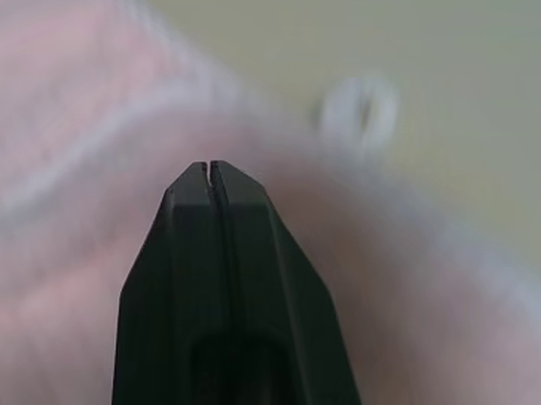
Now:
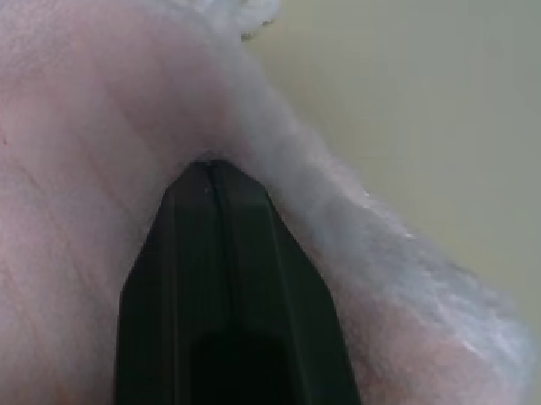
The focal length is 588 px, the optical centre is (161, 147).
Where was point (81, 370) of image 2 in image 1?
out of view
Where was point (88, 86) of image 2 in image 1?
hidden
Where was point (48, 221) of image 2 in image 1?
hidden
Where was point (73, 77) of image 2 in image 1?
hidden
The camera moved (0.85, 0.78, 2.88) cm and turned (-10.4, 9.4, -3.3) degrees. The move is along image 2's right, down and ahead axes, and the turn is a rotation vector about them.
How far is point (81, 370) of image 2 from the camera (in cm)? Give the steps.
Same point in image 1: out of view, so can't triangulate
Depth by eye: about 11.0 cm
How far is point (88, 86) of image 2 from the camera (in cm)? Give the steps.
Same point in image 1: hidden, so can't triangulate
Depth by eye: about 13.7 cm
